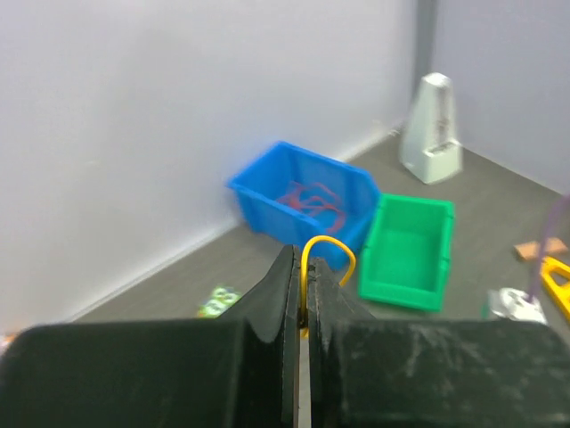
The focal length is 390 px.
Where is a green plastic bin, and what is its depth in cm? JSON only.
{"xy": [406, 250], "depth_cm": 67.1}
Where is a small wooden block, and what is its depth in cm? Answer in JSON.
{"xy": [526, 249], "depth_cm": 62.9}
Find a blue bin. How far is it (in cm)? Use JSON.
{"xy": [289, 165], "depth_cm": 77.7}
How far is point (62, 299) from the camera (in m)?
0.65
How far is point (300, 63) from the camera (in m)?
0.70
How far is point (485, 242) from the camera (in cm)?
66.7
